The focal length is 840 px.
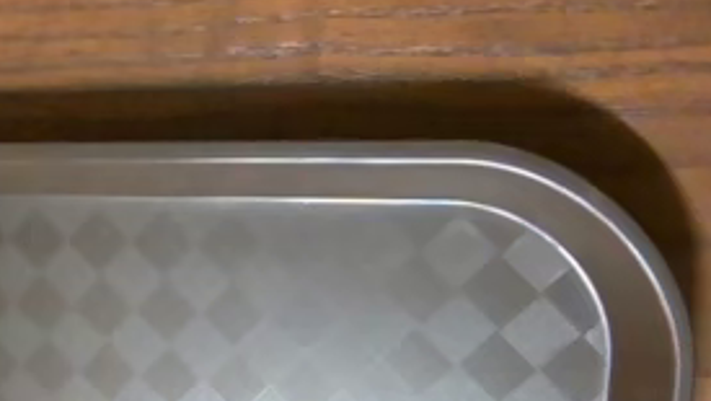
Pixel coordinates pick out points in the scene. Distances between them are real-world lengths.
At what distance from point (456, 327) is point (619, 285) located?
0.035 m

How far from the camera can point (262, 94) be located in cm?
19.6

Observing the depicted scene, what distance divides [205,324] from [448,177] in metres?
0.070

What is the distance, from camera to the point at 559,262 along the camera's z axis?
0.620 ft

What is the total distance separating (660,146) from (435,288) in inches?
2.14

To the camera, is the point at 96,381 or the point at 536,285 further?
the point at 96,381

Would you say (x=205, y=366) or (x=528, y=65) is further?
(x=205, y=366)

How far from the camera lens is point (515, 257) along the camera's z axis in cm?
19.0

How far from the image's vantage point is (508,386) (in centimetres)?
19.5

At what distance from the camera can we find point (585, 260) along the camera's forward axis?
0.616 ft

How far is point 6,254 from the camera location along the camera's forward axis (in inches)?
8.31

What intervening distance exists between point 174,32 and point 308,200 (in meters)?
0.051

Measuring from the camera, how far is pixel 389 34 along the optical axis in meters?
0.189

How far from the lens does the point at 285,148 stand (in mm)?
186

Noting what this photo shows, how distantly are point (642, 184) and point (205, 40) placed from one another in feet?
0.329

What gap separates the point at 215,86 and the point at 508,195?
2.77 inches

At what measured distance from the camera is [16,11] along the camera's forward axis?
202 mm

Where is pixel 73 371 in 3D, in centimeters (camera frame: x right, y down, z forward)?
(-7.5, 4.5, 21.4)

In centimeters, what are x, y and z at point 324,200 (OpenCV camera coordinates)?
(-0.8, 0.0, 19.5)

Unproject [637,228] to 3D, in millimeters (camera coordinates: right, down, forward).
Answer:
(54, 6, 174)
